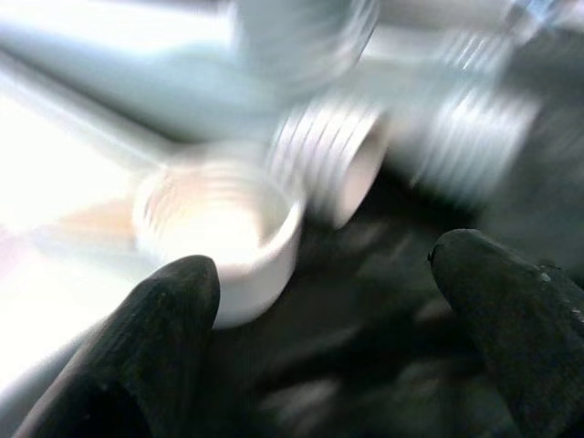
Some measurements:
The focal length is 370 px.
<question>How far back from the lens is the spot at (514, 401)? A rough figure will do. Answer in a sentence.</question>
<answer>The spot at (514, 401) lies at roughly 3 inches from the camera.</answer>
<question>For this photo, is the spot at (367, 252) or the spot at (568, 329) closer to the camera? Answer in a sentence.</question>
<answer>In the depth comparison of the spot at (367, 252) and the spot at (568, 329), the closer one is the spot at (568, 329).</answer>
<question>If I'm looking through this camera, how far away is the spot at (323, 146)? A rough figure will do. Answer in a sentence.</question>
<answer>From where the picture was taken, the spot at (323, 146) is about 6 inches away.</answer>
<question>How far off is the spot at (305, 258) from whoever took this picture? A rough figure will do. Answer in a sentence.</question>
<answer>By my estimate, the spot at (305, 258) is 6 inches from the camera.</answer>
<question>How far is the spot at (568, 329) from the spot at (381, 279)? A rough figure will do. Answer in a sentence.</question>
<answer>Taking depth into account, the spot at (568, 329) and the spot at (381, 279) are 4 inches apart.</answer>
